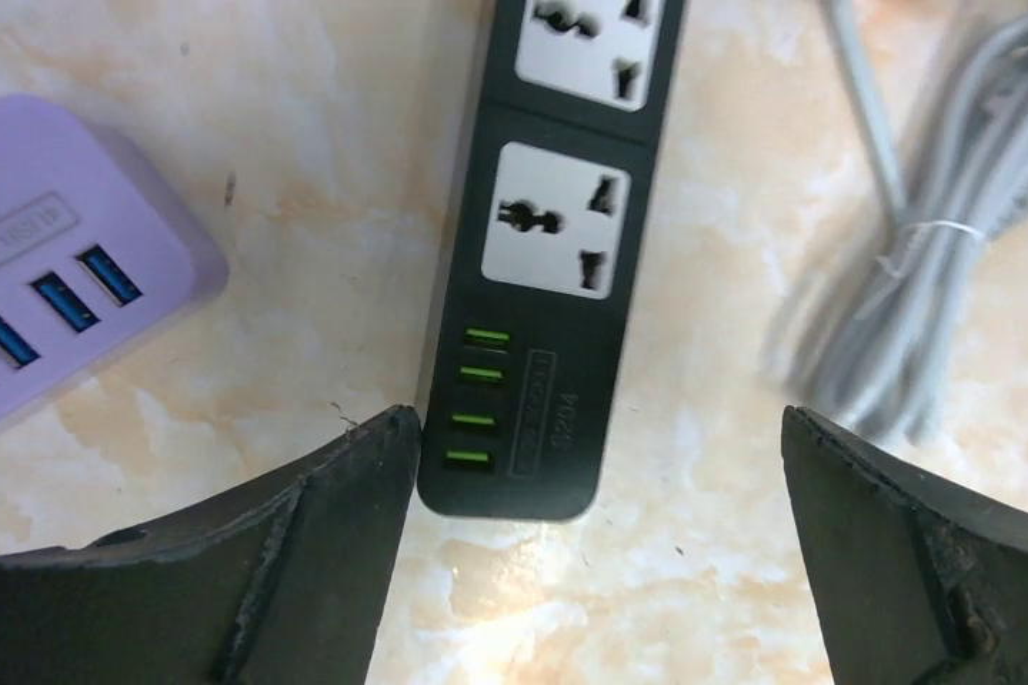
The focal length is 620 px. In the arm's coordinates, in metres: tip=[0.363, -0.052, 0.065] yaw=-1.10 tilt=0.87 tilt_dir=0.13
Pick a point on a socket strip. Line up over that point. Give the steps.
Socket strip: pixel (566, 107)
Going straight down, the gripper lands at: (578, 412)
Gap right in the image ≈ -0.004 m
Gap up in the image ≈ 0.077 m
Image right, in the arm's axes = (cos(yaw), sin(yaw)) = (cos(-1.10), sin(-1.10)) = (0.454, -0.891)
Image up, in the arm's axes = (-sin(yaw), cos(yaw)) = (0.891, 0.454)
Move = gap right * image right + gap up * image up = -0.004 * (0.454, -0.891) + 0.077 * (0.891, 0.454) = (0.067, 0.039) m
Target = tip + move = (0.363, -0.052) + (0.067, 0.039) = (0.430, -0.013) m
Length of the move = sqrt(0.067^2 + 0.039^2) = 0.078 m
Lined up before the move (within 0.02 m)? 0.078 >= 0.02, so no
